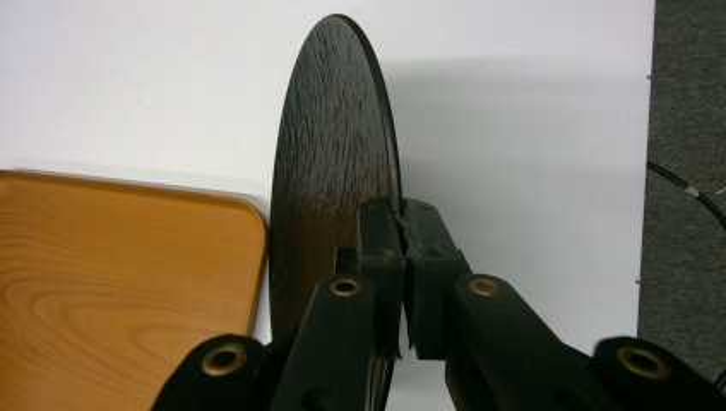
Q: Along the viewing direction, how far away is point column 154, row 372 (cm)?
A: 29.1 cm
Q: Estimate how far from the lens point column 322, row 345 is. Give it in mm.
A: 57 mm
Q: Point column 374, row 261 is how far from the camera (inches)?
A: 3.1 in
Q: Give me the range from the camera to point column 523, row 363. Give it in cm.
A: 5.3 cm
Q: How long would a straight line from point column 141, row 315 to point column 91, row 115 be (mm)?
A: 230 mm
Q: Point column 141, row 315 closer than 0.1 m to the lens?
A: no
